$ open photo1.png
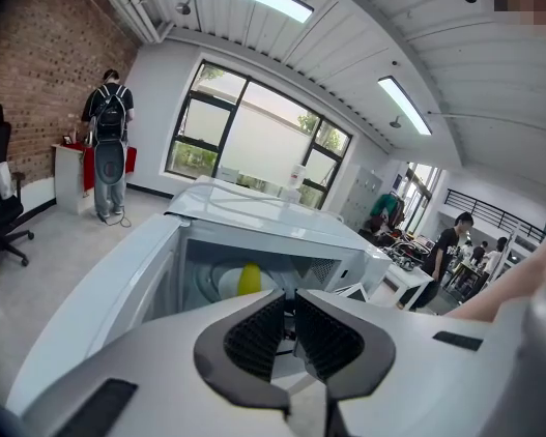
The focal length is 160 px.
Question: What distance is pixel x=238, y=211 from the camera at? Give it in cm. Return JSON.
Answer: {"result_cm": 25}

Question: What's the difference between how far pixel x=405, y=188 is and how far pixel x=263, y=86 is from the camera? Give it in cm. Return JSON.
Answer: {"result_cm": 166}

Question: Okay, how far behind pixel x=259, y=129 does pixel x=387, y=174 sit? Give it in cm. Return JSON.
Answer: {"result_cm": 74}

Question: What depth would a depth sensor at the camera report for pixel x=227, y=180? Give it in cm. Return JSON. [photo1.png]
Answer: {"result_cm": 270}

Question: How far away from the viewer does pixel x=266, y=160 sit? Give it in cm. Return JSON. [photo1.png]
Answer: {"result_cm": 307}

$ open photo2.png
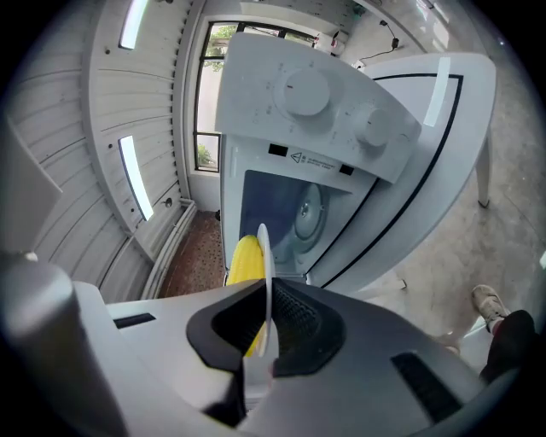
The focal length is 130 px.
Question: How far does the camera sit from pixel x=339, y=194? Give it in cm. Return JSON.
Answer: {"result_cm": 23}

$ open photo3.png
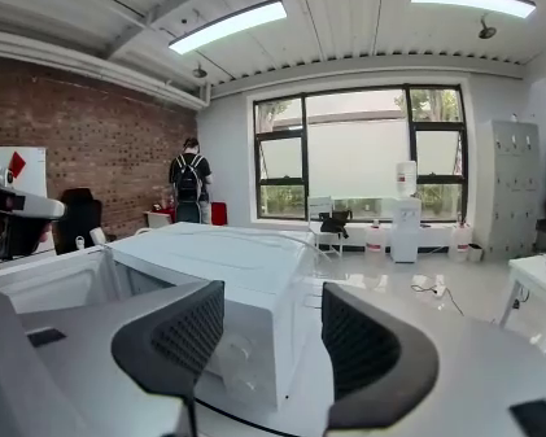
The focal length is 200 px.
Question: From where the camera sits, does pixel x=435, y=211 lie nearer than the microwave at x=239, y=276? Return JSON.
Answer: {"result": false}

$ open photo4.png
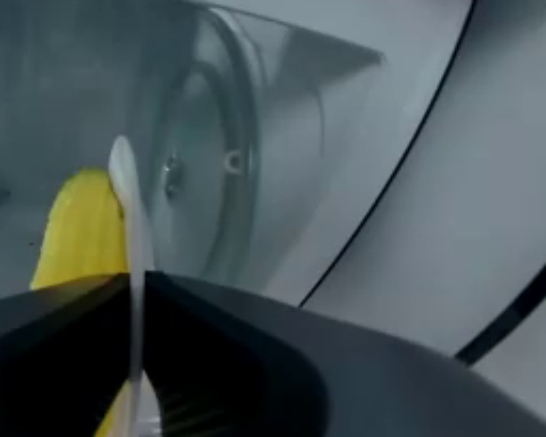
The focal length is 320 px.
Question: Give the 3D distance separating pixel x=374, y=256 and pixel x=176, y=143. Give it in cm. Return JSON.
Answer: {"result_cm": 16}

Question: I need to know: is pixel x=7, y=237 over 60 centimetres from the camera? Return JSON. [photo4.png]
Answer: {"result": false}

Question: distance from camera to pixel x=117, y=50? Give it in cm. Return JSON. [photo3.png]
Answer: {"result_cm": 136}

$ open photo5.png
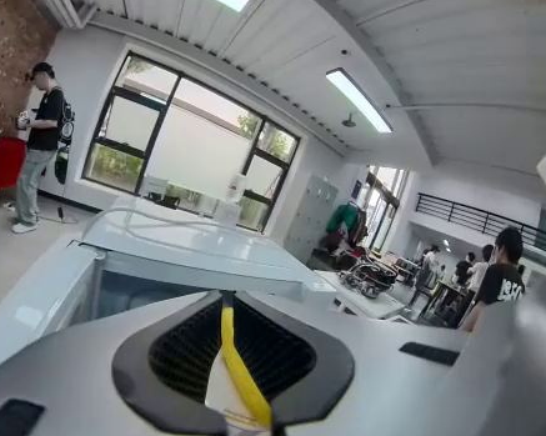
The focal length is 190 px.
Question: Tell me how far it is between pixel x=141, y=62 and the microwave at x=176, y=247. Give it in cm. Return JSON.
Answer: {"result_cm": 349}

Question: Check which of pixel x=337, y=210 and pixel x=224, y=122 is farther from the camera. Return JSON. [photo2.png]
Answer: {"result": "pixel x=337, y=210"}

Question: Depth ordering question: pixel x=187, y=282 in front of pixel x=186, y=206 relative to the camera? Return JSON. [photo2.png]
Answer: {"result": true}

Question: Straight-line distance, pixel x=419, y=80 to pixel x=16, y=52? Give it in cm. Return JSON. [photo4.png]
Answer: {"result_cm": 32}

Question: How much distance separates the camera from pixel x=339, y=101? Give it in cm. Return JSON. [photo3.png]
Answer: {"result_cm": 271}

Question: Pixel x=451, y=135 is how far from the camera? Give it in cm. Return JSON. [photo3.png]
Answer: {"result_cm": 217}

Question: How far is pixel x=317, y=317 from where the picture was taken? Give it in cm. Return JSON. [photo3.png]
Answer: {"result_cm": 53}

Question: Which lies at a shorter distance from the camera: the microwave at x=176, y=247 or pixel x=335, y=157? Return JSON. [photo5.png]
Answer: {"result": "microwave at x=176, y=247"}

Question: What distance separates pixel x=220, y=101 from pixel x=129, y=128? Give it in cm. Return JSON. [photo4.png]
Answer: {"result_cm": 19}

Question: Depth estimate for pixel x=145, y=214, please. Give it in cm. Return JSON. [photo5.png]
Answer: {"result_cm": 28}

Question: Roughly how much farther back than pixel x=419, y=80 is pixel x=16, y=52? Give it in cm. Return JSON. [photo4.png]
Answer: {"result_cm": 11}

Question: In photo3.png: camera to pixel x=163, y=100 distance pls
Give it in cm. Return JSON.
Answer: {"result_cm": 263}

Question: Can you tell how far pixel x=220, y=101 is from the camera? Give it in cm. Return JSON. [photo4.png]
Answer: {"result_cm": 17}

